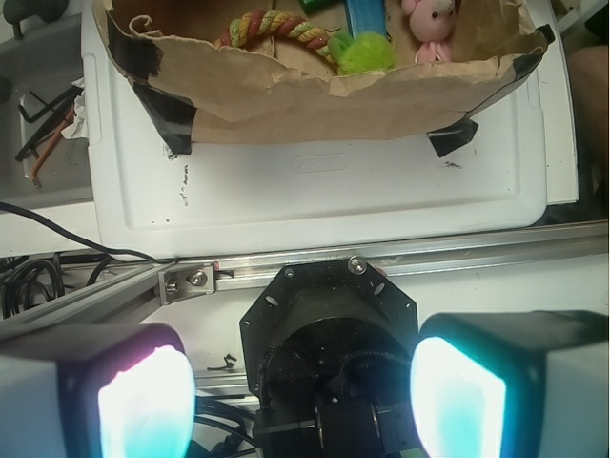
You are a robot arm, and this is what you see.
What depth does the camera see the metal rail near (381,259) at? Tell me briefly.
Answer:
The depth of the metal rail near (381,259) is 25.5 centimetres.
In the actual world, the metal rail near (381,259) is how far from the spot at (223,288)? Use a full sentence.
Answer:
The metal rail near (381,259) and the spot at (223,288) sit about 13.0 centimetres from each other.
For this image, determine the depth of the spot at (20,220). Tell me briefly.
Answer:
The spot at (20,220) is at a depth of 26.5 centimetres.
How far does the spot at (488,301) sit from the spot at (20,220)? Use a full sentence.
Answer:
The 3D distance between the spot at (20,220) and the spot at (488,301) comes to 41.3 centimetres.
Is distance camera to the spot at (488,301) smaller than 11 centimetres? (Y/N)
Answer:
N.
Estimate the distance from the camera to the spot at (223,288). Tell me briefly.
Answer:
The spot at (223,288) is at a depth of 25.4 centimetres.
how far apart the spot at (332,208) and the spot at (571,121)
Use a full sentence.
Answer:
The distance of the spot at (332,208) from the spot at (571,121) is about 23.0 centimetres.
